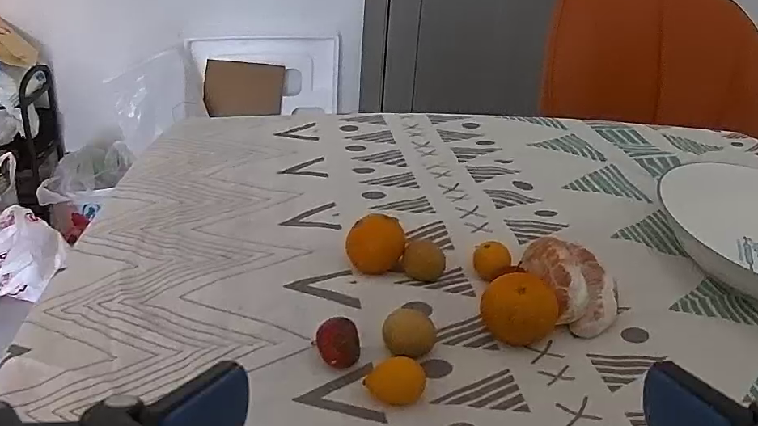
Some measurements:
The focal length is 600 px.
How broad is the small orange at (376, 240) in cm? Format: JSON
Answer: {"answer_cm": 3.7}
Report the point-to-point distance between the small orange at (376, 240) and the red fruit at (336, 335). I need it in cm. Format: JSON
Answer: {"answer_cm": 8.3}
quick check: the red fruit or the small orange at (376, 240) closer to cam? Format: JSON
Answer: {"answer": "red fruit"}
